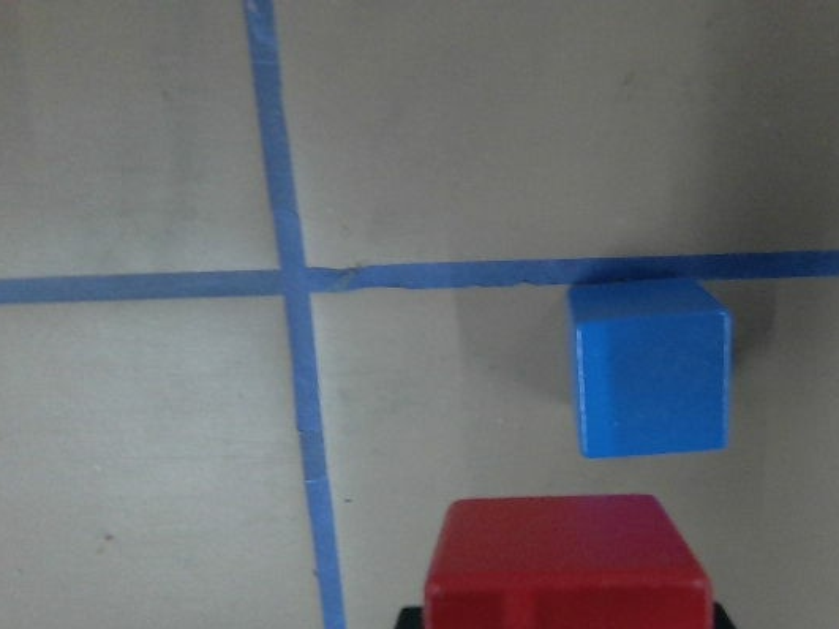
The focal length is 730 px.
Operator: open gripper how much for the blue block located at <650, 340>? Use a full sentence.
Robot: Side to side, the width of the blue block located at <650, 340> is about 5 centimetres.
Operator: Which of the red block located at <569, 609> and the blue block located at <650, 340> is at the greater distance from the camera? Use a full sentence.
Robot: Given the red block located at <569, 609> and the blue block located at <650, 340>, the farther one from the lens is the blue block.
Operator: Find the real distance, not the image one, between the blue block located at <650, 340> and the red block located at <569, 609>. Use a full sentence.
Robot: As the crow flies, the blue block located at <650, 340> to the red block located at <569, 609> is 12 centimetres.
